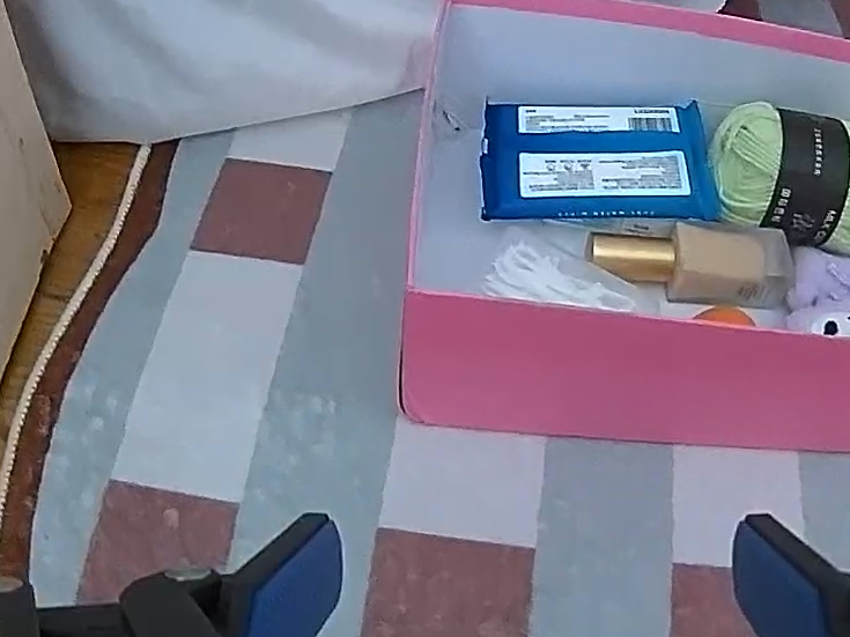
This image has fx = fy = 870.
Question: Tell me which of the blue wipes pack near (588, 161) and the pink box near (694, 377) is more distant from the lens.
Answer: The more distant is the blue wipes pack.

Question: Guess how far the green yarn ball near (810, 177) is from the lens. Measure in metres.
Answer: Depth: 0.444 metres.

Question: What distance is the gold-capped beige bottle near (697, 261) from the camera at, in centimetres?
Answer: Depth: 44.7 centimetres.

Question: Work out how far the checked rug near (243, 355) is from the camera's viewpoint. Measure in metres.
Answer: About 0.412 metres from the camera.

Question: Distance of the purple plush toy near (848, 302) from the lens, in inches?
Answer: That's 17.4 inches.

